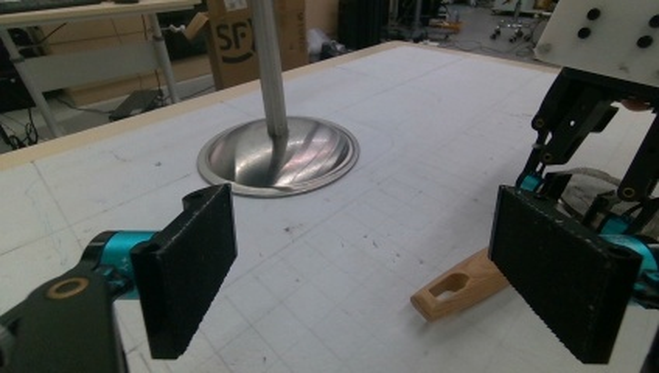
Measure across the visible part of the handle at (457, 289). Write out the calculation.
Real size ~ 2.1 cm
Endpoints: (447, 272), (468, 306)
Size in pixels = sqrt((468 - 447)**2 + (306 - 272)**2) = 40 px
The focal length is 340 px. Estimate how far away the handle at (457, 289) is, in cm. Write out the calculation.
Distance = focal length * real size / size in pixels = 340 * 2.1 / 40 = 17.9 cm
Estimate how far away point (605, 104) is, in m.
0.191
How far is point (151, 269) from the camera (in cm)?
6.5
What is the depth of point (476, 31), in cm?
370.9
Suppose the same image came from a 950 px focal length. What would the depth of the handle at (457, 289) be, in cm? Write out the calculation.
Distance = focal length * real size / size in pixels = 950 * 2.1 / 40 = 49.9 cm
